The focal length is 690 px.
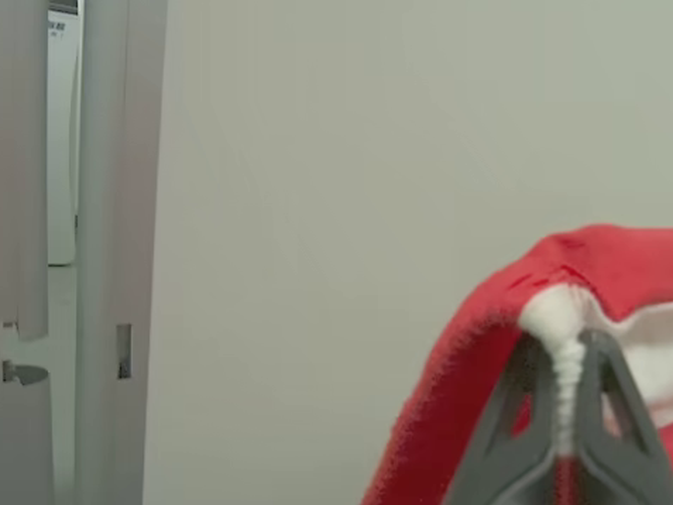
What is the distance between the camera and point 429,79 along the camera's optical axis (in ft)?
1.62

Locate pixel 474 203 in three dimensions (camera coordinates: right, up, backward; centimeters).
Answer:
(10.8, 4.0, -54.3)

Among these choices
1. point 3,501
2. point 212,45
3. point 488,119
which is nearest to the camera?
point 212,45

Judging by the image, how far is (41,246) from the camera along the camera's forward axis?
1.428ft

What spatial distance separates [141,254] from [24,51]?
0.12 meters

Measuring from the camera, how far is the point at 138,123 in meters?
0.43

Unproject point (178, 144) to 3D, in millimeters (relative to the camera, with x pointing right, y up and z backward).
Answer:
(-85, 61, -441)

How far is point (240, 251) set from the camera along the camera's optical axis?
473 mm

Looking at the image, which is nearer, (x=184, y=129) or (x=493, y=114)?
(x=184, y=129)

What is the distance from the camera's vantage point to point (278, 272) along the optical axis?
49.0 centimetres

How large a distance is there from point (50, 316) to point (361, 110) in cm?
22.2

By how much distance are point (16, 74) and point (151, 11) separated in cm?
7.3

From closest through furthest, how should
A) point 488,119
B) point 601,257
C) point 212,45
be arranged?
point 601,257 → point 212,45 → point 488,119

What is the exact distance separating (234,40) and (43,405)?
242 mm

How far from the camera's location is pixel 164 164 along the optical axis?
44.2cm

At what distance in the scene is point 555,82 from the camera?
0.54m

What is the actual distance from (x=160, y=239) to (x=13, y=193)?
0.07m

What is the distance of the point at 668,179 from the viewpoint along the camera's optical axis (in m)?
0.65

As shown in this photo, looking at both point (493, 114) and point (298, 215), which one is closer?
point (298, 215)

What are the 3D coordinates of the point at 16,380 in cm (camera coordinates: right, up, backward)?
(-17.7, -7.4, -45.0)

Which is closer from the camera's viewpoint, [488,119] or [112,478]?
[112,478]

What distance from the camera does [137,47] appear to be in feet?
1.39

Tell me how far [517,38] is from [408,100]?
103mm
